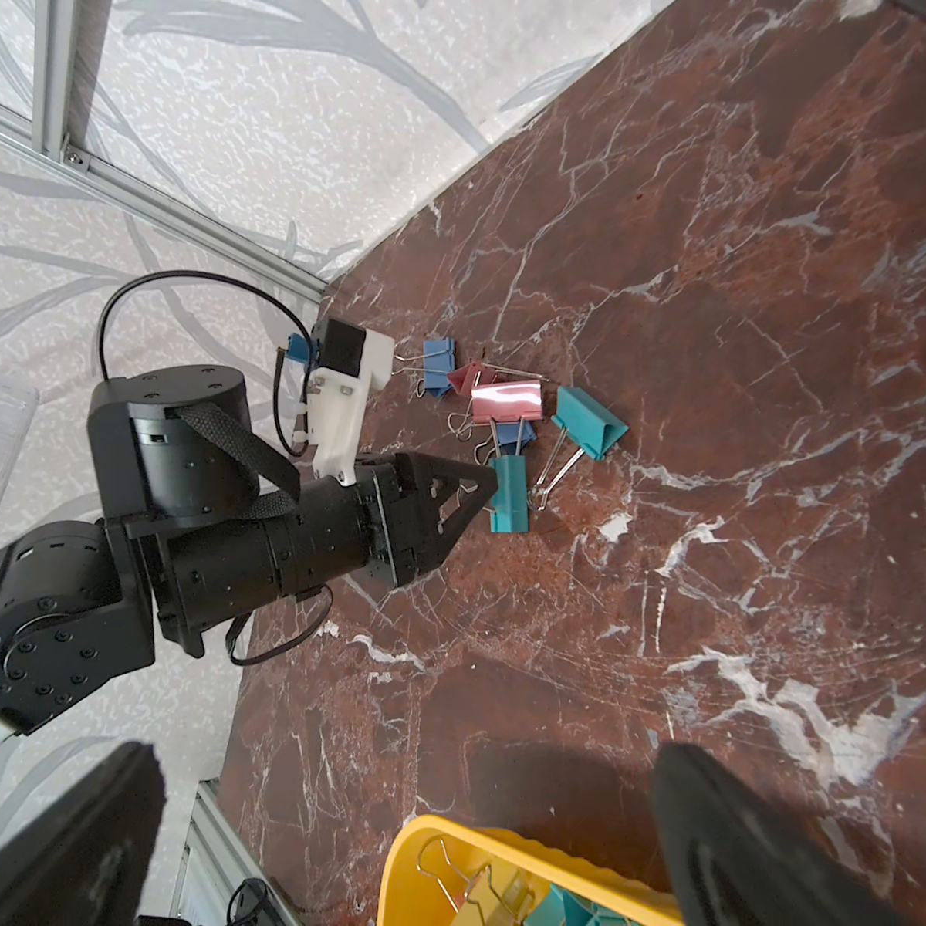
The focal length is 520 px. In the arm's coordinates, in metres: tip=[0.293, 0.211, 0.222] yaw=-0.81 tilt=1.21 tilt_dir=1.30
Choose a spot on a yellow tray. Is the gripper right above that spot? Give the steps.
Yellow tray: pixel (624, 895)
Spot straight below the gripper: (842, 760)
Gap right in the image ≈ -0.065 m
Gap up in the image ≈ -0.044 m
Image right, in the arm's axes = (cos(yaw), sin(yaw)) = (cos(-0.81), sin(-0.81)) = (0.689, -0.724)
Image up, in the arm's axes = (-sin(yaw), cos(yaw)) = (0.724, 0.689)
Move = gap right * image right + gap up * image up = -0.065 * (0.689, -0.724) + (-0.044) * (0.724, 0.689) = (-0.077, 0.017) m
New position = tip + move = (0.293, 0.211) + (-0.077, 0.017) = (0.216, 0.228) m
Length of the move = sqrt((-0.077)^2 + 0.017^2) = 0.079 m
Lined up (within 0.02 m)? 0.079 >= 0.02, so no
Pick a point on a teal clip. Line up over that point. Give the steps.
Teal clip: pixel (511, 499)
Spot straight below the gripper: (842, 760)
Gap right in the image ≈ -0.139 m
Gap up in the image ≈ 0.149 m
Image right, in the arm's axes = (cos(yaw), sin(yaw)) = (cos(-0.81), sin(-0.81)) = (0.689, -0.724)
Image up, in the arm's axes = (-sin(yaw), cos(yaw)) = (0.724, 0.689)
Move = gap right * image right + gap up * image up = -0.139 * (0.689, -0.724) + 0.149 * (0.724, 0.689) = (0.012, 0.203) m
New position = tip + move = (0.293, 0.211) + (0.012, 0.203) = (0.305, 0.414) m
Length of the move = sqrt(0.012^2 + 0.203^2) = 0.203 m
Lined up already (within 0.02 m)? 0.203 >= 0.02, so no
